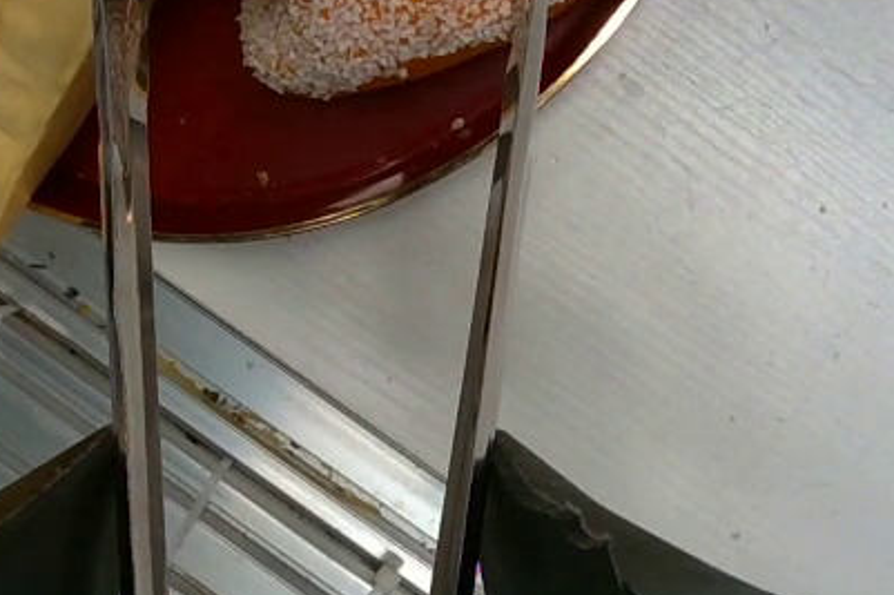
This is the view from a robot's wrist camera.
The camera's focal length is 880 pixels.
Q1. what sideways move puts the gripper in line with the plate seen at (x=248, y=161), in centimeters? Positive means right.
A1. -2.4

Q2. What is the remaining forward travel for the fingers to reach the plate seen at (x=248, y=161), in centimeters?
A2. 14.1

